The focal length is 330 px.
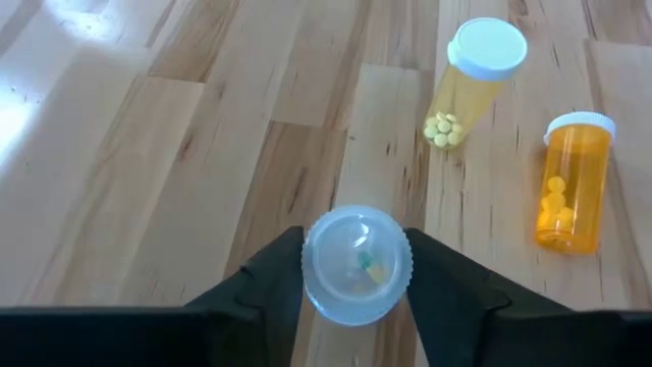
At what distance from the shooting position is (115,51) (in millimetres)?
207

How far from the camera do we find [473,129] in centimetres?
18.0

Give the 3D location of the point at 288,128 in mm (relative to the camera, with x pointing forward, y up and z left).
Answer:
(182, 32, 22)

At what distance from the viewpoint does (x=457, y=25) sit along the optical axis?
21.1cm

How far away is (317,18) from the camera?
0.705 feet

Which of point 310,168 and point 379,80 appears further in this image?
point 379,80

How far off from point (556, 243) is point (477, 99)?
2.94 inches

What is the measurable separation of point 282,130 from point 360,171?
0.05m

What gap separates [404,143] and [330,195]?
0.05 m

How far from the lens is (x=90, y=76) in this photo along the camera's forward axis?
19.9cm

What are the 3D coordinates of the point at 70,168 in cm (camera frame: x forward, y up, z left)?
(17.5, 0.9, 13.8)

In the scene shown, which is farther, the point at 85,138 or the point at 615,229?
the point at 85,138

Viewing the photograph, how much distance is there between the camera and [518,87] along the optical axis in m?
0.19

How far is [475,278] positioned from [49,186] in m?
0.20

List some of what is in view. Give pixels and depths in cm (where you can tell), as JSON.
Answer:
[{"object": "orange bottle", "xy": [573, 184], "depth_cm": 14.9}, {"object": "clear bluish bottle", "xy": [356, 266]}, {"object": "yellowish bottle", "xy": [471, 79], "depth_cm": 12.6}]

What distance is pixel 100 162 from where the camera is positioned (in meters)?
0.18

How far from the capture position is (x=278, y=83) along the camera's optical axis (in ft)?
0.64

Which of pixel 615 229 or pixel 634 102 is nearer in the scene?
pixel 615 229
